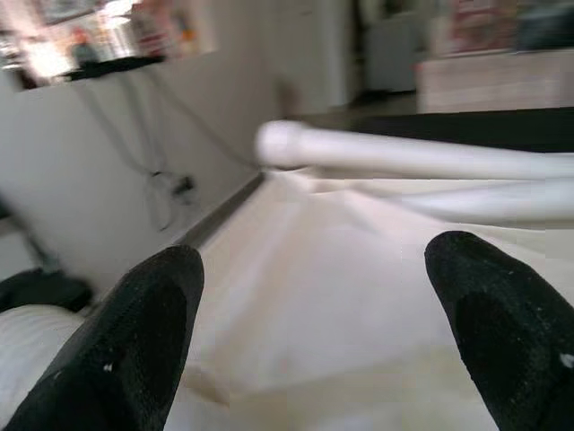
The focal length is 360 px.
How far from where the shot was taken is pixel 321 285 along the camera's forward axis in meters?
0.210

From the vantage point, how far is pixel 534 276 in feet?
0.230

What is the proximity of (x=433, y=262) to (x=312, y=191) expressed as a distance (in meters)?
0.207

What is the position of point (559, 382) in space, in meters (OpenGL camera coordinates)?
(0.043, -0.027, -0.058)

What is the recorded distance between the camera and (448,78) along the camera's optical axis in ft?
3.282

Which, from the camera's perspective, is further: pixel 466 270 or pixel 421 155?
pixel 421 155

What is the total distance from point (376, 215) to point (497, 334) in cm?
18.3

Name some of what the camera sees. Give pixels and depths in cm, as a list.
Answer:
- white underside [305, 287]: 21.0 cm

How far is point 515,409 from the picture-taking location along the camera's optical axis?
67mm

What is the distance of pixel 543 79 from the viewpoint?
0.913 m

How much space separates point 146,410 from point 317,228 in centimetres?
20.0

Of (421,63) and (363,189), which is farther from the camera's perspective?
(421,63)

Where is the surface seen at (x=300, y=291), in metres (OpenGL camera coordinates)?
(0.006, -0.045, -0.209)

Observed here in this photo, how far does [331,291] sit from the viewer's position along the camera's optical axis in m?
0.204

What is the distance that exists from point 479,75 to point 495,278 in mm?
1076

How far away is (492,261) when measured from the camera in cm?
7.7

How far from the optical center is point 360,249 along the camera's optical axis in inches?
9.06

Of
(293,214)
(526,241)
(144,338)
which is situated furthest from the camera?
(293,214)
